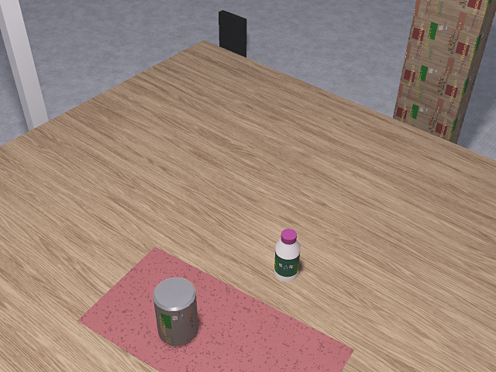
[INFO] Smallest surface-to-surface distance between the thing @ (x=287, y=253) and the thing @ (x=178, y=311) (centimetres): 19
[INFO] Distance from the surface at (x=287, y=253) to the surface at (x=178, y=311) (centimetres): 25
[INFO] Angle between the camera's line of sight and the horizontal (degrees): 41
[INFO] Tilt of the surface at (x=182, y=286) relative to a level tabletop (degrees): 0
